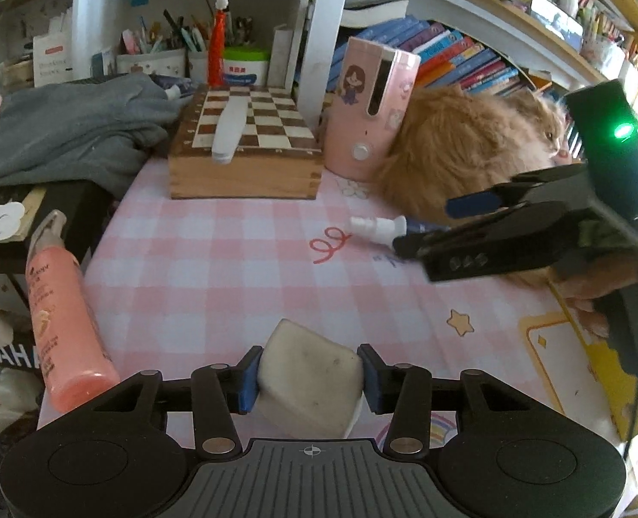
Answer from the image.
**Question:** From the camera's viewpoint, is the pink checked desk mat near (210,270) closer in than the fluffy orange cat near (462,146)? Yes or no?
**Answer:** yes

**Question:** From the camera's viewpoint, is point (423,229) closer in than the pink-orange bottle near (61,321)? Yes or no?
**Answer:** no

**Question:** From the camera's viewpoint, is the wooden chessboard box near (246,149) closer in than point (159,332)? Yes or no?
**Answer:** no

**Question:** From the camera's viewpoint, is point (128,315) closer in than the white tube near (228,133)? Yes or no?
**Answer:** yes

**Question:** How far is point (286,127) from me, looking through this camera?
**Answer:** ~32.9 cm

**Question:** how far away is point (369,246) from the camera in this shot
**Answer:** ~27.9 cm

